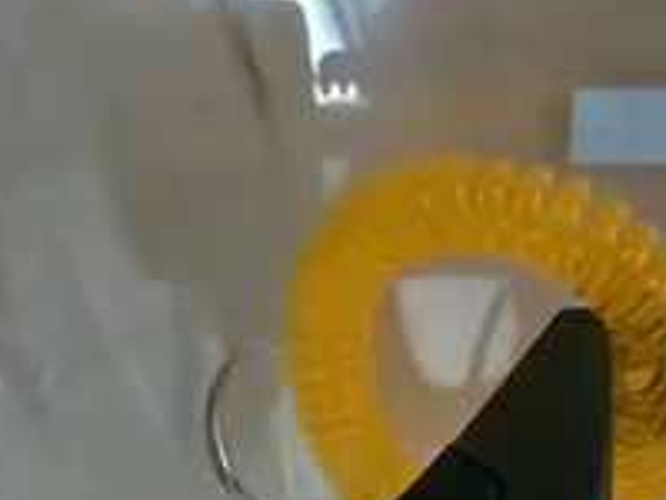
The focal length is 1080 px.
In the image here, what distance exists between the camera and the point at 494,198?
0.104 meters

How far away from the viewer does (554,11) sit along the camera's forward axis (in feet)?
0.413

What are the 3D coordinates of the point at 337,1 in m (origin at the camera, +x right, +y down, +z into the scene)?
(0.001, -0.030, 0.130)

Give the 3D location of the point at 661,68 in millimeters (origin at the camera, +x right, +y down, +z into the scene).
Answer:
(40, -22, 126)

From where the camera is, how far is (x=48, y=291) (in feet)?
0.484

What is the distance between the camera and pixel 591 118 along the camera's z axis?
12.9 cm

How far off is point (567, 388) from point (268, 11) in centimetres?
6.7

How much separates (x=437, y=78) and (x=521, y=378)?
55mm

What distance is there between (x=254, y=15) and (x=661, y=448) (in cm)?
7.0

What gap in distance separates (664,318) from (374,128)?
5.1cm

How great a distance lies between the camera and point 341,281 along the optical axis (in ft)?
0.384

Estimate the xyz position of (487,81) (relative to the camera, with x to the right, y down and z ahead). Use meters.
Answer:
(0.019, -0.020, 0.130)

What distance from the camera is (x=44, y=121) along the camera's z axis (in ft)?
0.460

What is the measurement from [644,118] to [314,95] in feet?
0.132

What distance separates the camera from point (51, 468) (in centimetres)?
15.6

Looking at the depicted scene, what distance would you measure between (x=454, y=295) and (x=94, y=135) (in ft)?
0.158

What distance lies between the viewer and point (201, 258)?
14.3 centimetres

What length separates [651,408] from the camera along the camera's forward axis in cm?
9.6
